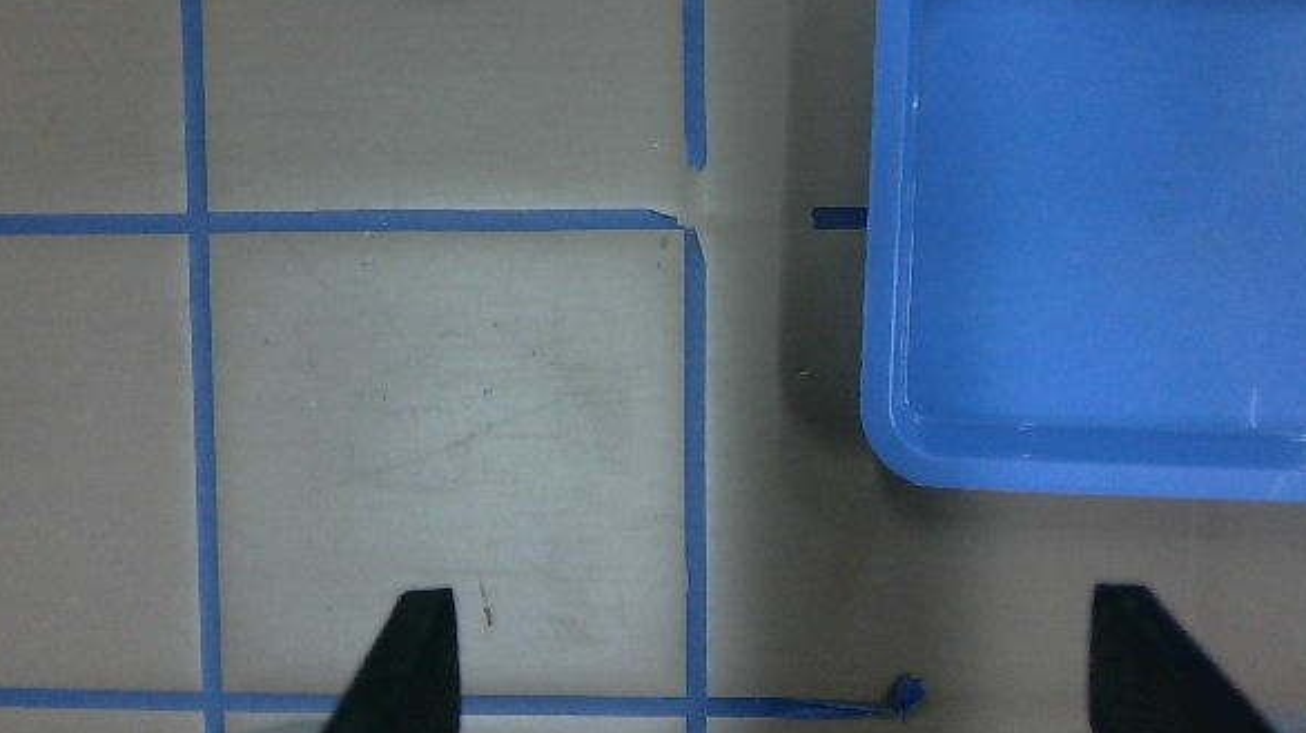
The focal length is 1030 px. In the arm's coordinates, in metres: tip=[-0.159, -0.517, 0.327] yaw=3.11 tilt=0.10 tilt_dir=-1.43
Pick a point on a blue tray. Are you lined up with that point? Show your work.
Blue tray: at (1135, 228)
Where the gripper would land: (743, 337)
Gap right in the image ~ 0.185 m
Gap up in the image ~ 0.050 m
Image right, in the arm's axes = (cos(yaw), sin(yaw)) = (cos(3.11), sin(3.11)) = (-1.000, 0.032)
Image up, in the arm's axes = (-sin(yaw), cos(yaw)) = (-0.032, -1.000)
Move = gap right * image right + gap up * image up = 0.185 * (-1.000, 0.032) + 0.050 * (-0.032, -1.000) = (-0.187, -0.044) m
Goal = tip + move = (-0.159, -0.517) + (-0.187, -0.044) = (-0.346, -0.561) m
Length of the move = sqrt((-0.187)**2 + (-0.044)**2) = 0.192 m
Lined up (within 0.02 m)? 0.192 >= 0.02, so no
